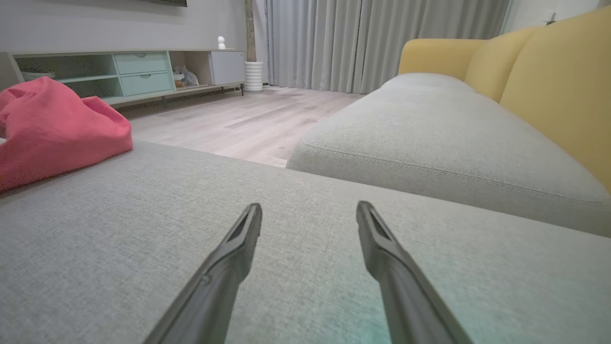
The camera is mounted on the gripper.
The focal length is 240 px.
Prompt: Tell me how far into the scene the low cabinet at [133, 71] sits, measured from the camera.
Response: Its depth is about 68.8 in.

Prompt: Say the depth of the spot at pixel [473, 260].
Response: That's 5.6 in.

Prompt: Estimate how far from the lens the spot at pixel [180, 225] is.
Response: That's 6.2 in.

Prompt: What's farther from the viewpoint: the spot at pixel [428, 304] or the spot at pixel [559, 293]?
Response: It would be the spot at pixel [559, 293].

